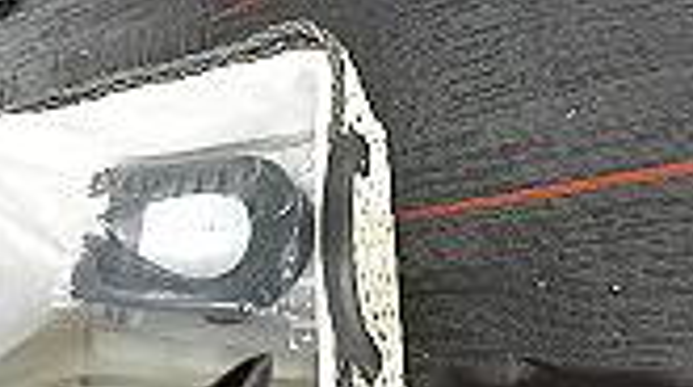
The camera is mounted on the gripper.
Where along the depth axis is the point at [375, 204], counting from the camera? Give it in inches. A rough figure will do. ~11 in
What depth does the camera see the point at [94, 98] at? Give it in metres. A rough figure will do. ~0.29 m
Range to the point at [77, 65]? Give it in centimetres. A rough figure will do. ~57 cm
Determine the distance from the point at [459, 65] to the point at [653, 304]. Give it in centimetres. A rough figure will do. ~27 cm
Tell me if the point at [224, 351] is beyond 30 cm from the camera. yes
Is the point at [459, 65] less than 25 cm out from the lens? no
